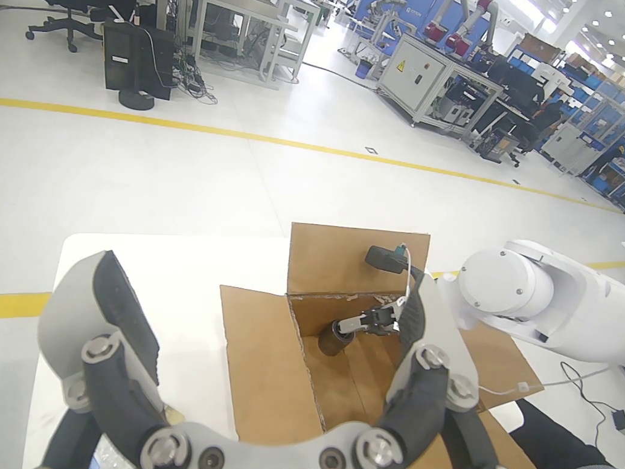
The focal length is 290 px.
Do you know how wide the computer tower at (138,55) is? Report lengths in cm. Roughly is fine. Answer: about 47cm
